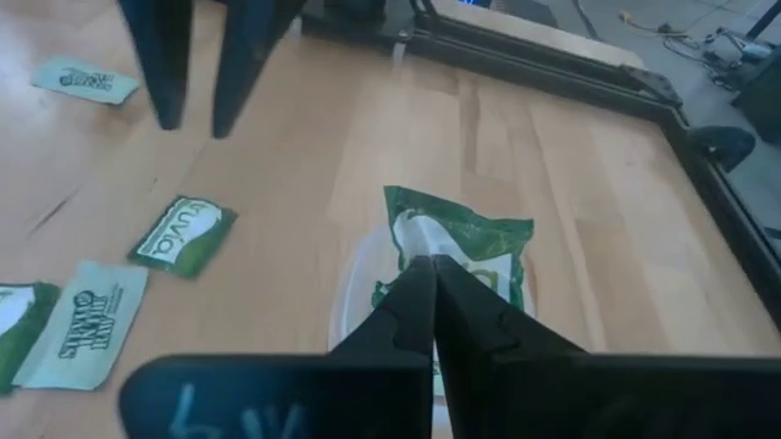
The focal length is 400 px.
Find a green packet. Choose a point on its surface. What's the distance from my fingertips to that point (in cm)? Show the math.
Where the fingertips would meet: at (427, 285), depth ~ 10.9 cm
Green packet: at (177, 248), depth ~ 21.8 cm
Ahead = object depth - fingertip depth = 21.8 - 10.9 = 10.9 cm
Right of the fingertips ~ -12.7 cm
Down from the fingertips ~ -0.2 cm
Total distance = sqrt(ahead**2 + right**2 + down**2) = sqrt(10.9**2 + (-12.7)**2 + (-0.2)**2) = 16.7 cm
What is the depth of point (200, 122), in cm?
29.0
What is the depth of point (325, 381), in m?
0.034
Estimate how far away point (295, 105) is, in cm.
32.8
